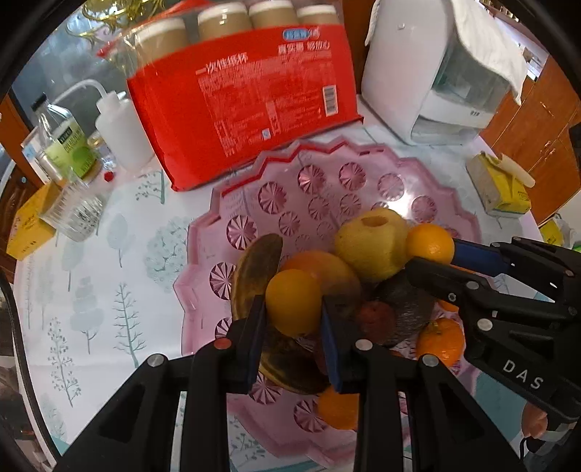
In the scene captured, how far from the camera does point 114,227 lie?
0.230 meters

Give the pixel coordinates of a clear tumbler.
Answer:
(74,212)

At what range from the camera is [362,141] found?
0.298 metres

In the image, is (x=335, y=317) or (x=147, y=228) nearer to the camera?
(x=335, y=317)

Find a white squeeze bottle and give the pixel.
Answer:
(122, 133)

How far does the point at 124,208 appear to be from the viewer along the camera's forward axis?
241 mm

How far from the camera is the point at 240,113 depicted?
199mm

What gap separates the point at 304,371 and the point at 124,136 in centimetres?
34.2

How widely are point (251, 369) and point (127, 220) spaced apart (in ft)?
0.874

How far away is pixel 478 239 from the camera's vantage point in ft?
0.537

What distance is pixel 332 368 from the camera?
0.253 ft

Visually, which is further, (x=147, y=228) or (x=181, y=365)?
(x=147, y=228)

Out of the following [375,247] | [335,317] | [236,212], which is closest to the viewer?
[335,317]

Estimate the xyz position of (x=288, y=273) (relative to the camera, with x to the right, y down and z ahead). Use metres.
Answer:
(0.000, 0.014, 0.118)

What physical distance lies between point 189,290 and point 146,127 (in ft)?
0.565

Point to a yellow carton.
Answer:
[499,189]

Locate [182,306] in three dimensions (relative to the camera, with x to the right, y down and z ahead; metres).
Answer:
(-0.071, 0.041, 0.133)

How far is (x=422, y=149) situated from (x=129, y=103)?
0.452 metres

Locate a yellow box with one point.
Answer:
(29, 227)

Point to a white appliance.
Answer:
(432,76)

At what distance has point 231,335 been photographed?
8.7 cm

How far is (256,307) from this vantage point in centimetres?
10.5

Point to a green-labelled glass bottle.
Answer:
(67, 145)
